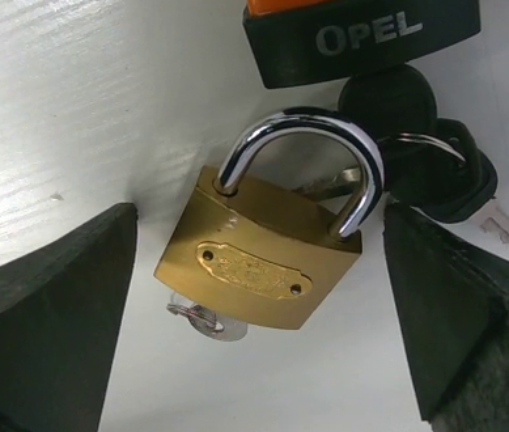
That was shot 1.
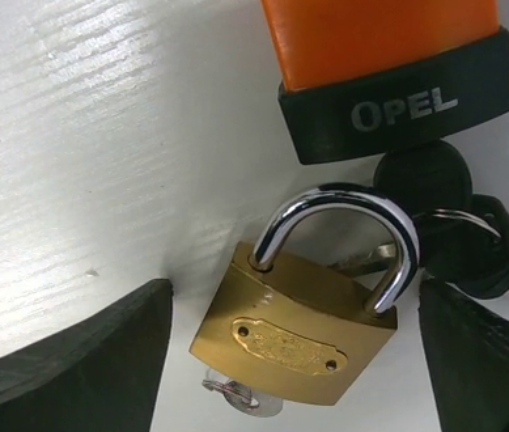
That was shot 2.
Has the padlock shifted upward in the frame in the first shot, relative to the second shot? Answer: Yes.
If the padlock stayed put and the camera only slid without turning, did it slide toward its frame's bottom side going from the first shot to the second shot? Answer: No.
